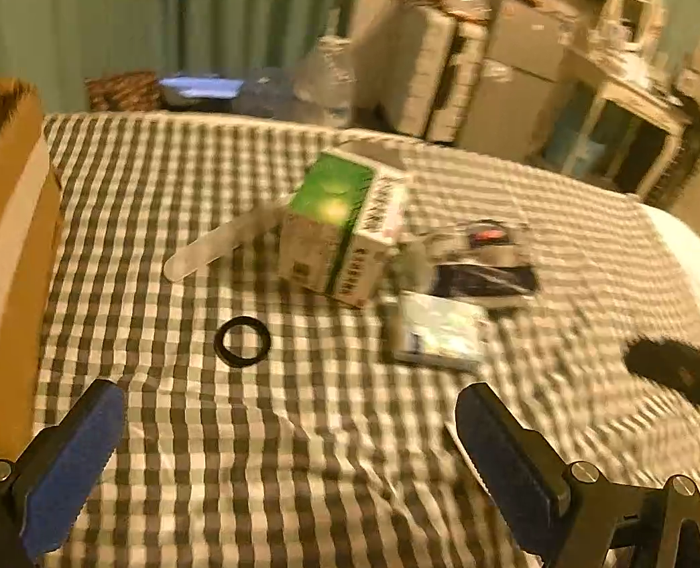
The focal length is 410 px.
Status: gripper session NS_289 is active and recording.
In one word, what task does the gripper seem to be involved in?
Grasping
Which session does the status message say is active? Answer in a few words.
Session NS_289
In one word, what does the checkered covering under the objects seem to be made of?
Fabric
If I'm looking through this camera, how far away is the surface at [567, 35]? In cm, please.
The picture puts the surface at [567, 35] at a depth of 141.2 centimetres.
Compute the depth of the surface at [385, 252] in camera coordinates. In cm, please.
The distance between the lens and the surface at [385, 252] is 29.0 centimetres.
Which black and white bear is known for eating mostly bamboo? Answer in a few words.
The giant panda
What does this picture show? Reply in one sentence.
A gripper is held over a checkered cloth with a green and white box, a black ring, a translucent flat stick and a few small packages on it.
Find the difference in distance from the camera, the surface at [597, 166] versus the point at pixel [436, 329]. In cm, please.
Seen from the camera, the surface at [597, 166] lies further off than the point at pixel [436, 329] by about 156.1 centimetres.
